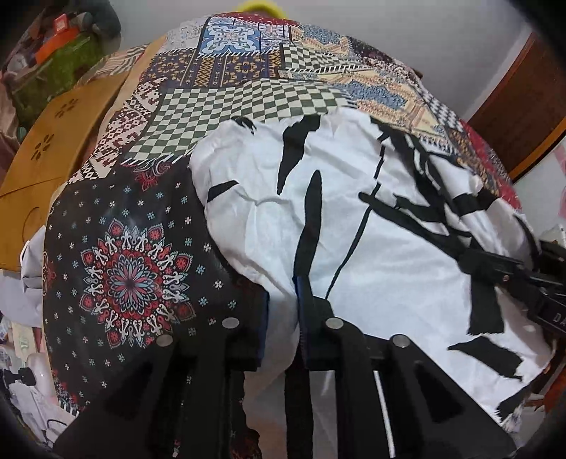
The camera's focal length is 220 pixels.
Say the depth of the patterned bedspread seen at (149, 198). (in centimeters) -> 16.4 centimeters from the camera.
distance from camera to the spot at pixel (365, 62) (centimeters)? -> I'd estimate 41.8 centimeters.
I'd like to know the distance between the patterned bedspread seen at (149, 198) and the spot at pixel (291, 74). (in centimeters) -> Close to 32.4 centimeters.
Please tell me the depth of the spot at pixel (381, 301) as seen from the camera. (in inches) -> Close to 4.3 inches.
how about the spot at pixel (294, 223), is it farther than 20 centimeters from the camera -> no
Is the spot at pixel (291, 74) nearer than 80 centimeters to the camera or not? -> yes
